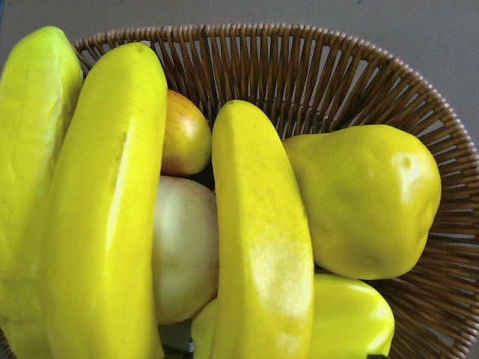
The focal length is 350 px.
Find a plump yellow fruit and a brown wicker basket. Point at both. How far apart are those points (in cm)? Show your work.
Plump yellow fruit: at (266, 271), depth ≈ 13.2 cm
Brown wicker basket: at (318, 80), depth ≈ 21.3 cm
Difference in the image plane ≈ 10.3 cm
Depth difference = 21.3 - 13.2 = 8.1 cm
Straight-line distance = sqrt(difference in the image plane^2 + depth difference^2) = sqrt(10.3^2 + 8.1^2) = 13.1 cm
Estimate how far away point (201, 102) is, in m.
0.24
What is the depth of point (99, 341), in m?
0.13
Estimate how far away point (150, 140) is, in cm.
14.8
